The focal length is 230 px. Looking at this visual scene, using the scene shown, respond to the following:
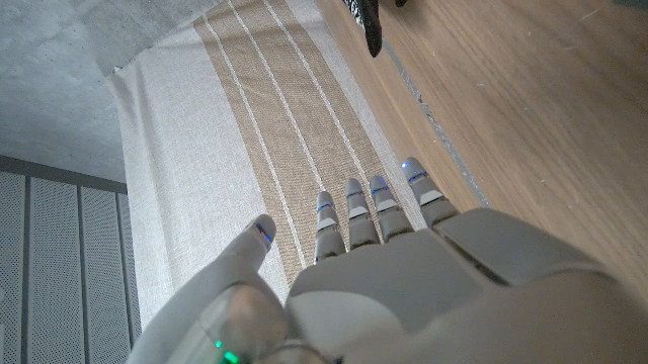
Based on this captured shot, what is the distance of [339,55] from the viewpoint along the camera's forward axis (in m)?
0.669

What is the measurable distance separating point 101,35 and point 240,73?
1.892 feet

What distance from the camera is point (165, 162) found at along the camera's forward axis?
0.747 metres

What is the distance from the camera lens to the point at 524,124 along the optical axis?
0.164m

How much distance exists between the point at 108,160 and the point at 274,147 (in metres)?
1.279

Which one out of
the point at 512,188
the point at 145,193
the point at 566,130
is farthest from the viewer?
the point at 145,193

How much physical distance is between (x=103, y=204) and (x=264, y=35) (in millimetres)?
1383

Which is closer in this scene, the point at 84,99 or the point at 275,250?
the point at 275,250

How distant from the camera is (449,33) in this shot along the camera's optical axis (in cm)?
19.8

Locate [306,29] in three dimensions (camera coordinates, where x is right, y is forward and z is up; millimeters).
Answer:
(-41, 726, 470)

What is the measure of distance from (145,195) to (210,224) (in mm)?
281

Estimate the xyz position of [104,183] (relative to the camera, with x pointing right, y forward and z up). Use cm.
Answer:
(-134.5, 141.4, 2.8)

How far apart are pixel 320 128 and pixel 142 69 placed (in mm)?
800

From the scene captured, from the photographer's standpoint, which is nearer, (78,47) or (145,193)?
(145,193)

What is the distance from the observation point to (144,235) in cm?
70.7

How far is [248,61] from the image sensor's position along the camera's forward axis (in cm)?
75.5

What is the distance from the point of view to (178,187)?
71.0 cm

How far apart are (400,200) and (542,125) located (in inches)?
15.49

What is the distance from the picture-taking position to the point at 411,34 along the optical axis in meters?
0.257

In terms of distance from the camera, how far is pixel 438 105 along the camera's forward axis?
26.7 centimetres

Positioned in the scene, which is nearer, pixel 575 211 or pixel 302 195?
pixel 575 211

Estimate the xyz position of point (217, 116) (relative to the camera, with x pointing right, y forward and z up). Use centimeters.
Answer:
(-33.2, 73.3, 21.4)

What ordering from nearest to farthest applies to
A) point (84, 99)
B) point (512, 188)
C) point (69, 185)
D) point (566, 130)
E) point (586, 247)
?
point (566, 130), point (586, 247), point (512, 188), point (84, 99), point (69, 185)
